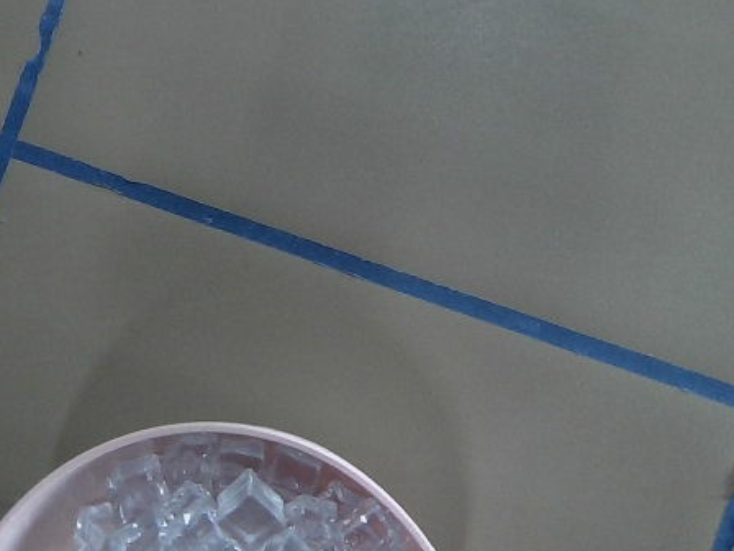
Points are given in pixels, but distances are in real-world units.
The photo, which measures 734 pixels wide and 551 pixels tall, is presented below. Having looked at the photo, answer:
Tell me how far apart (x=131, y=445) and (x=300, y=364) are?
0.356ft

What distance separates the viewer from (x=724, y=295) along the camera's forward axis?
0.380 metres

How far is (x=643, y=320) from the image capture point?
0.380 meters

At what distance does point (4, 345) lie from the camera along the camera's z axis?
15.03 inches

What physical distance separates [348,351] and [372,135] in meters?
0.110

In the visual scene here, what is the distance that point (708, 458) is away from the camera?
380 millimetres

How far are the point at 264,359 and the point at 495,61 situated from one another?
7.48 inches

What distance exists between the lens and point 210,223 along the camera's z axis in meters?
0.382

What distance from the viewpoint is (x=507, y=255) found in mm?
381

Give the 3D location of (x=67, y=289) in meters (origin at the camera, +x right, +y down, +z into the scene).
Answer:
(-0.153, 0.007, 0.382)

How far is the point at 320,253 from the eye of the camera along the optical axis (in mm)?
381

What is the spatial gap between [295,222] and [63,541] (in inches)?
7.16

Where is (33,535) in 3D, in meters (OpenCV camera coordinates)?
(-0.139, 0.108, 0.313)

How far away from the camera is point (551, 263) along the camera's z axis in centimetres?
38.1

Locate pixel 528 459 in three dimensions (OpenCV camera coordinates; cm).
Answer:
(7.9, 9.0, 38.0)

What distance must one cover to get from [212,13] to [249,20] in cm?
2.0

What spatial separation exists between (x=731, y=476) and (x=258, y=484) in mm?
230

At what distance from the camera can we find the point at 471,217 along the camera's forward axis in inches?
15.00
